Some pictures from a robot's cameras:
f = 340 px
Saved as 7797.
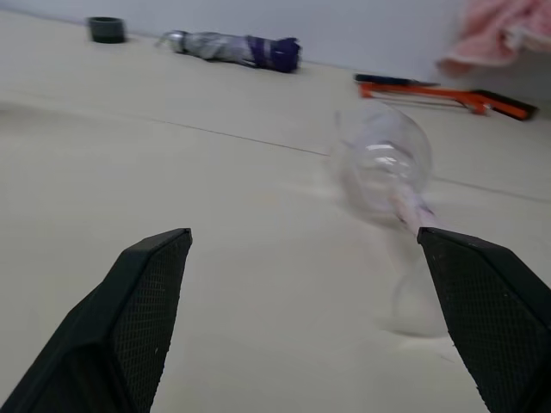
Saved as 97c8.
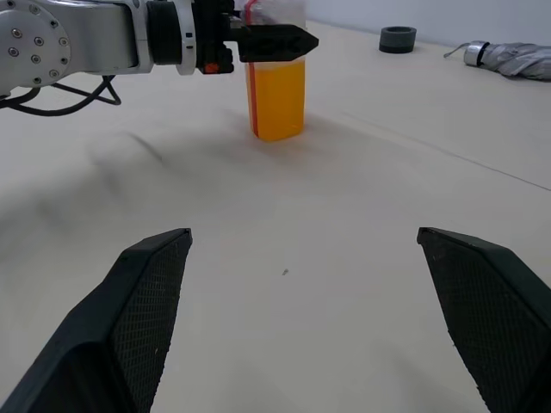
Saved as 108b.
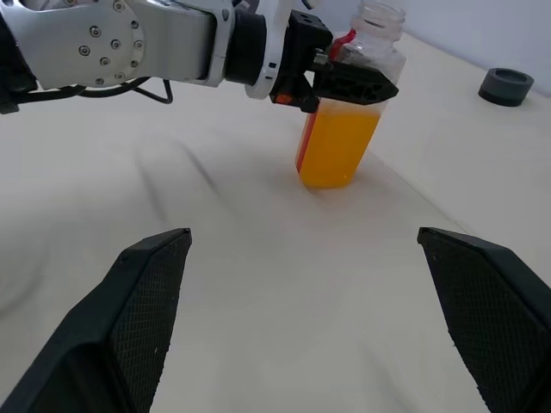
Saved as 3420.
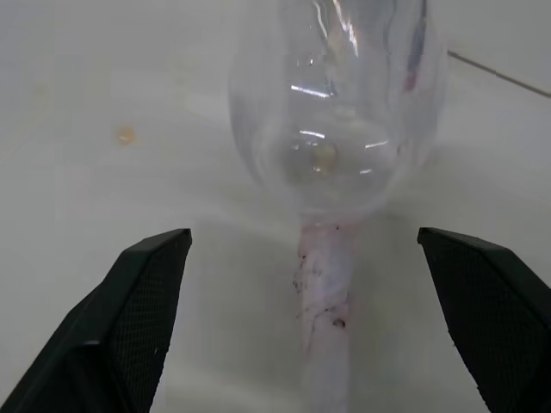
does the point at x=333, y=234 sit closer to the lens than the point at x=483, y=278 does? nope
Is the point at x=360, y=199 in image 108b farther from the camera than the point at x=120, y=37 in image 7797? nope
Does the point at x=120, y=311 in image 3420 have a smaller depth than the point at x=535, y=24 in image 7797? yep
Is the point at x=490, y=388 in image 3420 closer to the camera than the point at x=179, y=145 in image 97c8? yep
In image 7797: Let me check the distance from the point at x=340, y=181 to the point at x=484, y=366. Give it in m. 0.231 meters
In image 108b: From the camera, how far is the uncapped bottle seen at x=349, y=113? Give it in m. 0.296 meters
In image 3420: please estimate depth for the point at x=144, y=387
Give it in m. 0.067 meters
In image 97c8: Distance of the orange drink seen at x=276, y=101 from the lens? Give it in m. 0.364 meters
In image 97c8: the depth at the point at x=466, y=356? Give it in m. 0.079 meters
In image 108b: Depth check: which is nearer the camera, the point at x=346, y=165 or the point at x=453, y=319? the point at x=453, y=319
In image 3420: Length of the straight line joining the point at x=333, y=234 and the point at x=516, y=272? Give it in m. 0.046 meters
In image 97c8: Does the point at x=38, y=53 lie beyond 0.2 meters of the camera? yep
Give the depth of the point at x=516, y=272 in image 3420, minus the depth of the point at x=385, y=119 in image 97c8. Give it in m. -0.347 meters
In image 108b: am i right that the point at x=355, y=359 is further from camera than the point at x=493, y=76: nope
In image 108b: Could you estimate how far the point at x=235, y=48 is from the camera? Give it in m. 0.243 meters
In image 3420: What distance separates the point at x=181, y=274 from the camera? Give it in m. 0.094 meters
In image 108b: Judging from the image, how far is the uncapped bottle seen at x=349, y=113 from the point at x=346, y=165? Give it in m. 0.061 meters
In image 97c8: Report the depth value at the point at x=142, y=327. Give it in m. 0.067 meters
